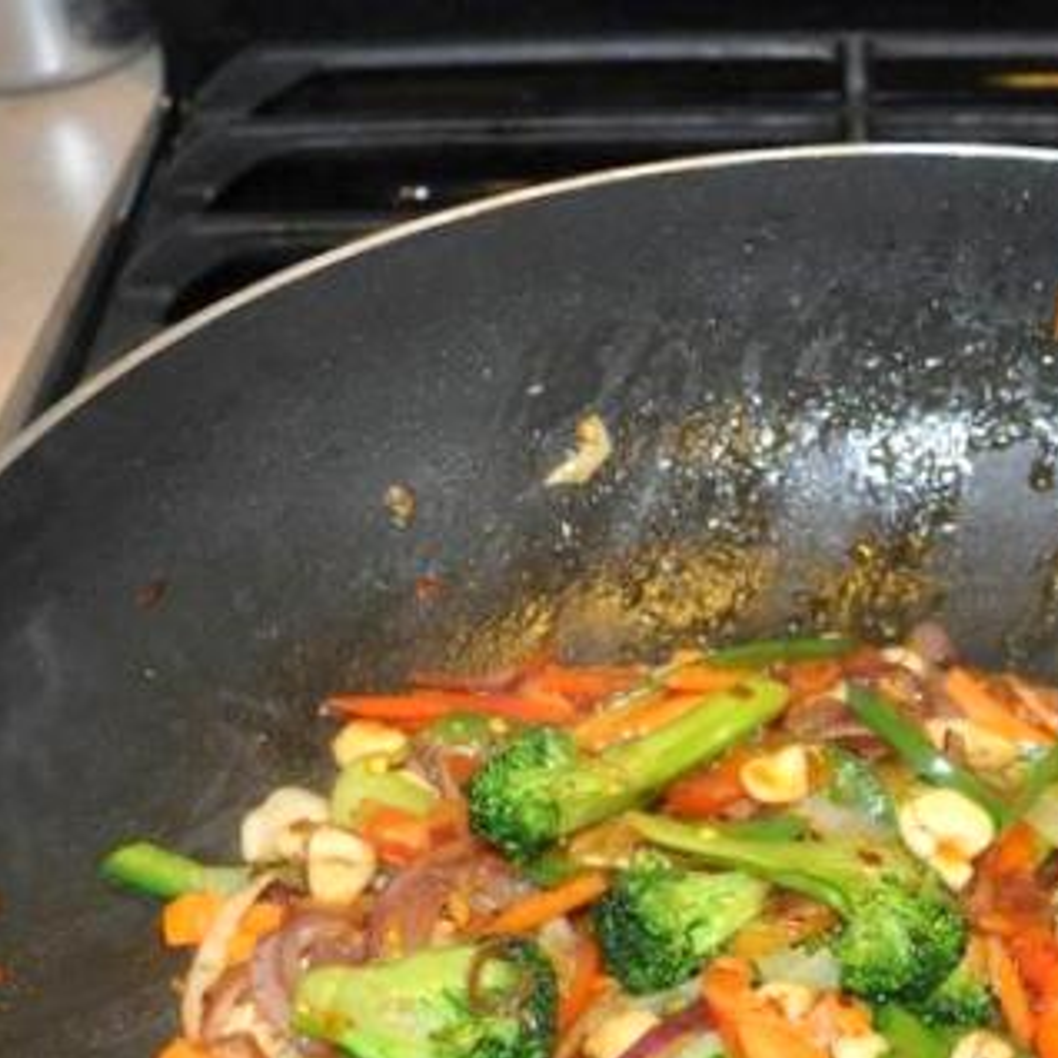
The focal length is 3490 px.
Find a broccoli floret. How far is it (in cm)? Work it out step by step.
Pixel: (860, 896)
Edges: (637, 816), (963, 956)
Apparent size = √((963 − 637)² + (956 − 816)²) = 355 px
Physical size ≈ 6.0 cm
Distance from the camera = focal length × physical size ÷ apparent size = 3490 × 6.0 ÷ 355 = 59.0 cm
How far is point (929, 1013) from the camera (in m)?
0.599
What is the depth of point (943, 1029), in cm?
59.9
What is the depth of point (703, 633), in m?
0.661
